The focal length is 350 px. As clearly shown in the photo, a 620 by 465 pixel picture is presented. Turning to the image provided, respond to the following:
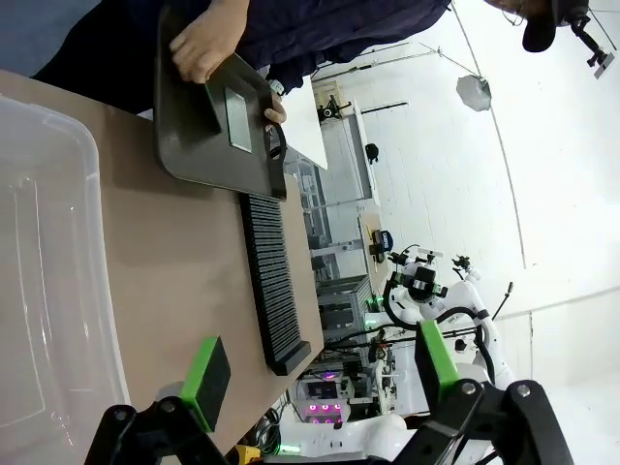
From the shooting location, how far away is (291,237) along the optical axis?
1040 millimetres

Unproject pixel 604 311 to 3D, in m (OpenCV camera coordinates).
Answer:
(3.897, 0.978, 3.384)

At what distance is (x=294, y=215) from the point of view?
3.607ft

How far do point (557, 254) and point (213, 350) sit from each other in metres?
4.70

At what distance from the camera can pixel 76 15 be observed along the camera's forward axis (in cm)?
107.5

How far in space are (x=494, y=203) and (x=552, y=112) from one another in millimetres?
1497

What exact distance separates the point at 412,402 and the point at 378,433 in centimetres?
186.9

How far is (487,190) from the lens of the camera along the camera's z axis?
12.856 ft

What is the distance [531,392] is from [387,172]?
14.445 feet

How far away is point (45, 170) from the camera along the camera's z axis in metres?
0.30

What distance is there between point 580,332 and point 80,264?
16.790 feet

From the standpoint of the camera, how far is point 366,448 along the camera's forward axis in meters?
0.86

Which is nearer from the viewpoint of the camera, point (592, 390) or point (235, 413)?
point (235, 413)

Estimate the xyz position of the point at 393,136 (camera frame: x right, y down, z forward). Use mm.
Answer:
(1065, -1291, 4263)

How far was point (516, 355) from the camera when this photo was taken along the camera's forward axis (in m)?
3.84

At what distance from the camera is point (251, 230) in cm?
77.2

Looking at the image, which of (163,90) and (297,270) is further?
(297,270)

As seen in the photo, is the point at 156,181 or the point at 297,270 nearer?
the point at 156,181

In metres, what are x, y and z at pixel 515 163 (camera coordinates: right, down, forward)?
(2.549, -0.920, 3.773)

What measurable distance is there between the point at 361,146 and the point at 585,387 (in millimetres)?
4293

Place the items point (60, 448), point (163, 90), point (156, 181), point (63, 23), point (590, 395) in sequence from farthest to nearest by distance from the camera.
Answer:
1. point (590, 395)
2. point (63, 23)
3. point (156, 181)
4. point (163, 90)
5. point (60, 448)

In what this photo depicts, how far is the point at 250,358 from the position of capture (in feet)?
2.29

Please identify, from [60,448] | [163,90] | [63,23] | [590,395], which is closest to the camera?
[60,448]
